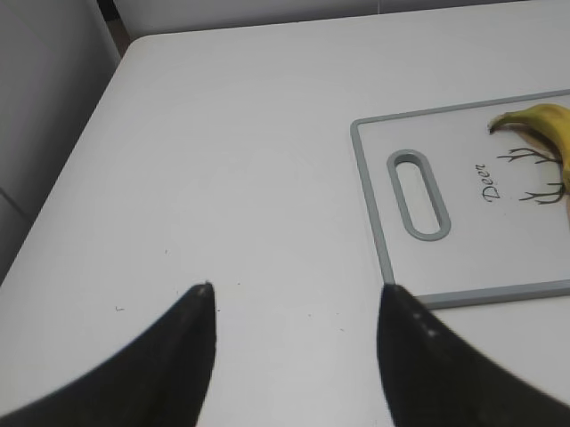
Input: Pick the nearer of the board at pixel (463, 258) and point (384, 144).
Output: The board at pixel (463, 258)
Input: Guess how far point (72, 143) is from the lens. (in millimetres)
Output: 599 mm
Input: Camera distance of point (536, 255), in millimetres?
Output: 363 mm
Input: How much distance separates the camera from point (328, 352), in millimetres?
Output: 336 mm
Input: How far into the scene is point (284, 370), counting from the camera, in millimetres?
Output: 332 mm
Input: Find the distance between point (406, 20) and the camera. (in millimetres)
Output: 632 mm
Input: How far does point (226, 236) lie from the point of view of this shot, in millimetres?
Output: 423 mm
